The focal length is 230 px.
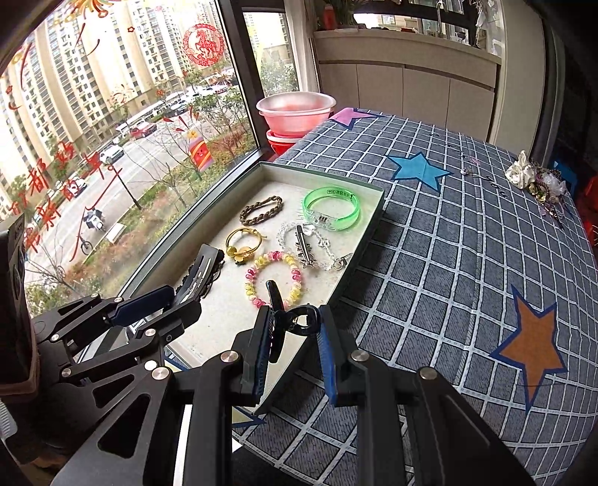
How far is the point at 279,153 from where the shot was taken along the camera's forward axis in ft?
3.568

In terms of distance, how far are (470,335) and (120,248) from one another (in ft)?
3.516

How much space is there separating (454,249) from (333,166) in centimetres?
24.4

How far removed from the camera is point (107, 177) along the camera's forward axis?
0.603 metres

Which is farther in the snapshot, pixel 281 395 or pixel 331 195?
pixel 331 195

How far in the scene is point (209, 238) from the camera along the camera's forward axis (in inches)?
12.33

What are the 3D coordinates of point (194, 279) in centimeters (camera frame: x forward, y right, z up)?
(17.0, -7.8, -1.9)

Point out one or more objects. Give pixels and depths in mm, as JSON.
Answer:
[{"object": "grey checked cloth", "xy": [449, 262], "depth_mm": 229}, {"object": "small black clip", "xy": [288, 316], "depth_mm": 120}]

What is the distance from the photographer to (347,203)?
1.012 feet

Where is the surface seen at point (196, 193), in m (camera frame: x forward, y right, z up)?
(1.027, -0.470, 0.304)

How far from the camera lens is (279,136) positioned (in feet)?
3.413

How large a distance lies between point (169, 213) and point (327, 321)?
103.1 centimetres

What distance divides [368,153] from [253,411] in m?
0.440

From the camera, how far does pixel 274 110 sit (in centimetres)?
107.9

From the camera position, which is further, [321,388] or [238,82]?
[238,82]

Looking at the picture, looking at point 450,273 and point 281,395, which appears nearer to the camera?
point 281,395

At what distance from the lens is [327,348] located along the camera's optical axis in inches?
3.36

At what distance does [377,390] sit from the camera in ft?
0.194
